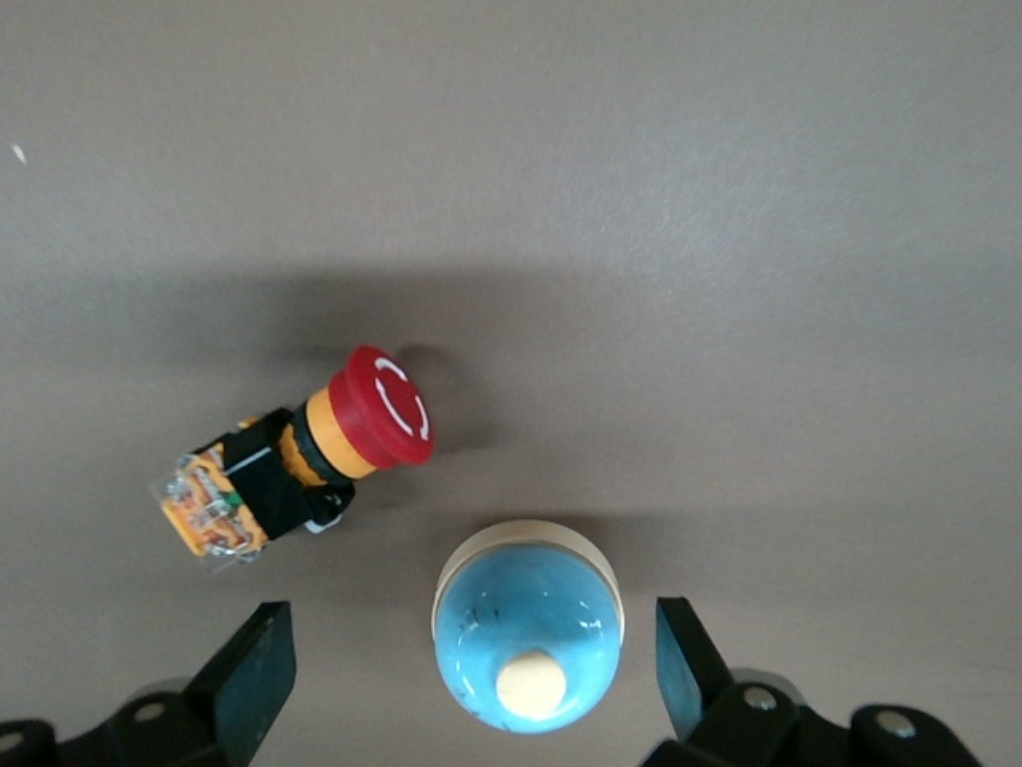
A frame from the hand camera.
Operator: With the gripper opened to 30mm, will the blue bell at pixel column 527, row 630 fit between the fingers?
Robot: no
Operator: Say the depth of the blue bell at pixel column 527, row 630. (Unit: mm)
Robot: approximately 176mm
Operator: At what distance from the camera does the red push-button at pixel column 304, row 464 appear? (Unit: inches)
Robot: approximately 7.1in
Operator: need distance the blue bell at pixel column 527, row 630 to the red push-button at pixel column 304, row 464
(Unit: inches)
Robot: approximately 3.2in
